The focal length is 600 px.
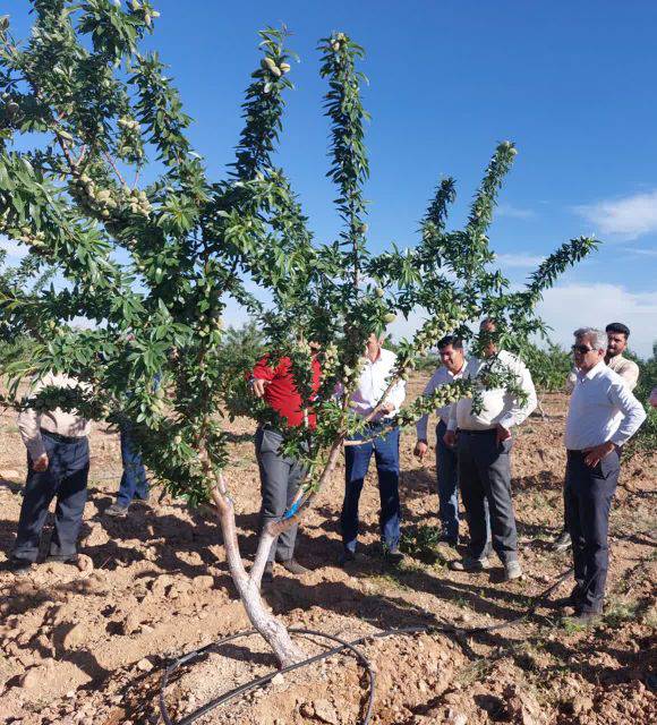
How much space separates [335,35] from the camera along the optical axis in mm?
2807

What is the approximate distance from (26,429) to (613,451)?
4.59 meters

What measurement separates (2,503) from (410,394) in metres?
14.6

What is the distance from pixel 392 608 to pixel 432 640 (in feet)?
2.26

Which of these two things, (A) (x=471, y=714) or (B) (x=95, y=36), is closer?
(B) (x=95, y=36)

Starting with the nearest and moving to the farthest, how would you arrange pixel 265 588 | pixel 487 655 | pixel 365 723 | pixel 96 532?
pixel 365 723 → pixel 487 655 → pixel 265 588 → pixel 96 532

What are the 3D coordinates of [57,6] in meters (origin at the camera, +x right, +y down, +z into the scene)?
(-1.41, -1.85, 3.10)

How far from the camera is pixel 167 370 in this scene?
2912 millimetres

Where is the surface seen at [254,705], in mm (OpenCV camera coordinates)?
(-386, 1781, 3096)

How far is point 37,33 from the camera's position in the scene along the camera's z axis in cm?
301

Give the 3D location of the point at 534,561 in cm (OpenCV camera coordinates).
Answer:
(197, 190, 570)

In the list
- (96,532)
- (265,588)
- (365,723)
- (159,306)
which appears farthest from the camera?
(96,532)

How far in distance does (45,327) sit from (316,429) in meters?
1.45

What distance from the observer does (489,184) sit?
141 inches

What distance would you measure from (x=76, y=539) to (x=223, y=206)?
406 centimetres

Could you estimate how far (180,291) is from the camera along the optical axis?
2.71 m

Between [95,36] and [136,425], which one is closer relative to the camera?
[95,36]

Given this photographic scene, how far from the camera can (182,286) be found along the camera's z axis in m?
2.68

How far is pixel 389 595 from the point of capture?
192 inches

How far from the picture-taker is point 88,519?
6.36 m

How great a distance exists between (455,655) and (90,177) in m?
3.61

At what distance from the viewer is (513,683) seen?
353 cm

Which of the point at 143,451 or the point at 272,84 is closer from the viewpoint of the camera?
the point at 272,84
